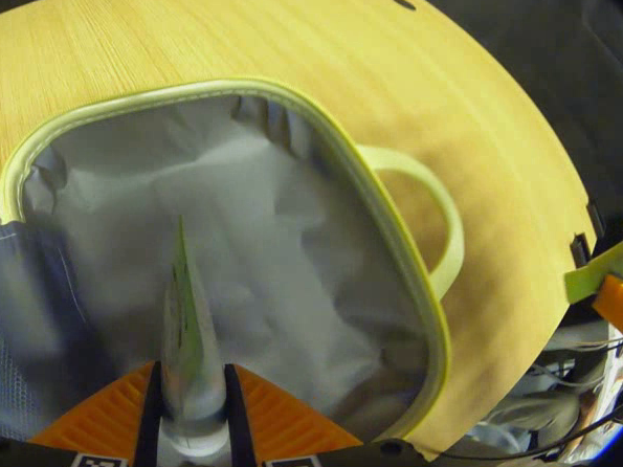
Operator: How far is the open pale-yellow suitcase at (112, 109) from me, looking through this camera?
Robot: 17.7cm.
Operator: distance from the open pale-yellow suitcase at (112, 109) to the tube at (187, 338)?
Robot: 17.4cm.
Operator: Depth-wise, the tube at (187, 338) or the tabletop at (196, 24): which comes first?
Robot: The tube.
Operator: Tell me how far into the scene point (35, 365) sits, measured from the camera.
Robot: 11.5cm.
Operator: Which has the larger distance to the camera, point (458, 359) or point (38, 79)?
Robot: Point (458, 359).
